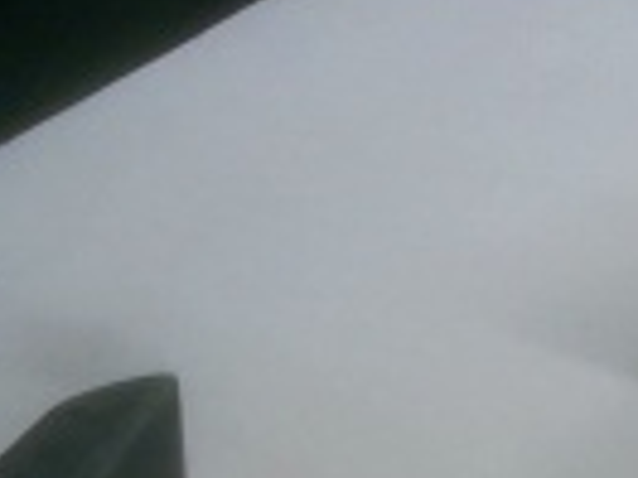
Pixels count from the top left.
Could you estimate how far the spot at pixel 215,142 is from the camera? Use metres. Close to 0.489 m.
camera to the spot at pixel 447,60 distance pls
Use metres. 0.490 m or so.
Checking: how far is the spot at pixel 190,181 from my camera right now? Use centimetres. I'd estimate 46.0 cm.
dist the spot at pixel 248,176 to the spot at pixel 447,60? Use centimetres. Approximately 11.2 cm.
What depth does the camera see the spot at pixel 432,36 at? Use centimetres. I'd estimate 52.1 cm.
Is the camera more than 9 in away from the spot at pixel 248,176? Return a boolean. true
